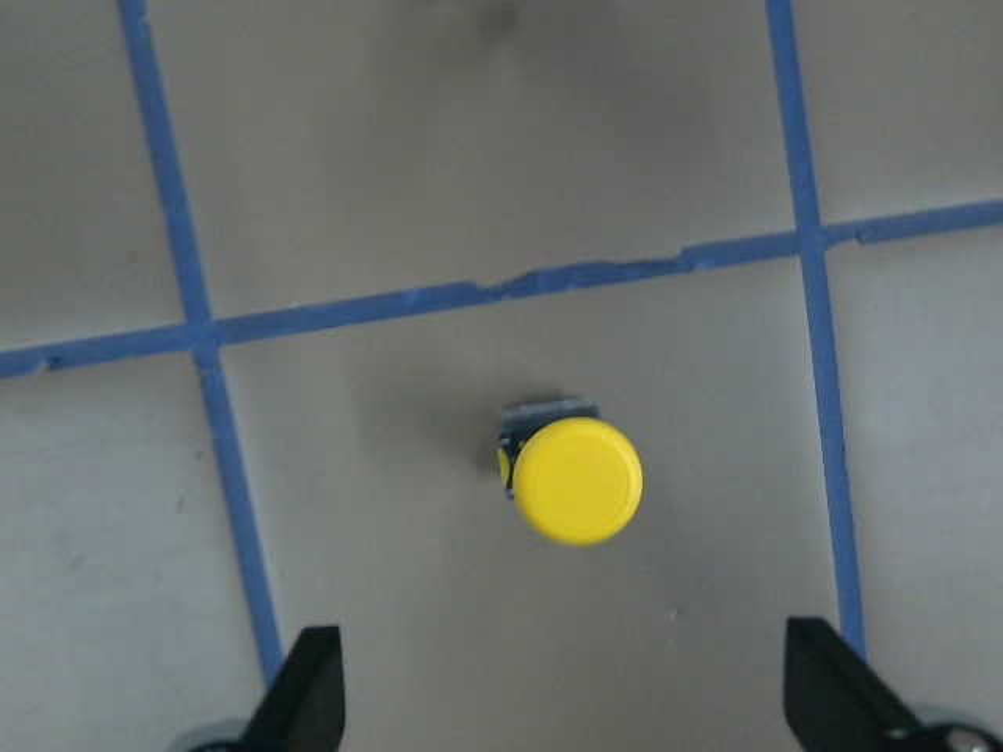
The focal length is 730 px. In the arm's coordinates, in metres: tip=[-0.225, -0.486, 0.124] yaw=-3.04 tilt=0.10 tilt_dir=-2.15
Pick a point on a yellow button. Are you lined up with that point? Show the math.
Yellow button: pixel (575, 484)
Where the gripper would land: (515, 510)
Offset right in the picture ≈ 0.012 m
Offset up in the picture ≈ 0.024 m
Picture right, in the arm's axes = (cos(yaw), sin(yaw)) = (cos(-3.04), sin(-3.04)) = (-0.995, -0.101)
Picture up, in the arm's axes = (-sin(yaw), cos(yaw)) = (0.101, -0.995)
Move = offset right × picture right + offset up × picture up = 0.012 × (-0.995, -0.101) + 0.024 × (0.101, -0.995) = (-0.010, -0.025) m
New position = tip + move = (-0.225, -0.486) + (-0.010, -0.025) = (-0.235, -0.511) m
Length of the move = √((-0.010)² + (-0.025)²) = 0.027 m
Lined up (within 0.02 m)? 0.027 ≥ 0.02, so no
